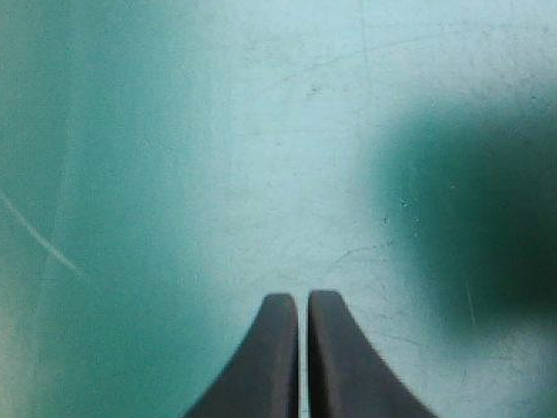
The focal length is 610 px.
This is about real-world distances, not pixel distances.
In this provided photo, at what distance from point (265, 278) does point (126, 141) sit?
0.094 m

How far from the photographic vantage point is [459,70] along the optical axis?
0.325 meters

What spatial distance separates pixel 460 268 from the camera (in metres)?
0.316

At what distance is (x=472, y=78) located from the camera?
0.326m

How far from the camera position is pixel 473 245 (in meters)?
0.318

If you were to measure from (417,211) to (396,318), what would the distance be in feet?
0.183

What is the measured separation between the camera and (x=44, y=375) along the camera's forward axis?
0.280 meters

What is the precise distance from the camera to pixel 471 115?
1.064ft

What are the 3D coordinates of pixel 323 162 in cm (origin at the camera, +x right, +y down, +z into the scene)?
(2.3, -2.4, 30.9)

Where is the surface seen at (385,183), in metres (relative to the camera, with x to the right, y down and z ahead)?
(0.055, -0.013, 0.314)

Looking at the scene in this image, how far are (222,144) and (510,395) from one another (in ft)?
0.639

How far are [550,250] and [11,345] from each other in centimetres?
26.9

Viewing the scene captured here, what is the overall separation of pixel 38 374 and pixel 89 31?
6.30 inches

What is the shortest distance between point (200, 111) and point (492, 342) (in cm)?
19.0

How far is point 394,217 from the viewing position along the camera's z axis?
1.027ft

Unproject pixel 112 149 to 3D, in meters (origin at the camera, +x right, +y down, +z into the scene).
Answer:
(-0.079, -0.028, 0.292)

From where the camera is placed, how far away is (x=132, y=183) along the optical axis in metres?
0.293

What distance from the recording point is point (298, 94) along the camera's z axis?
0.309 m
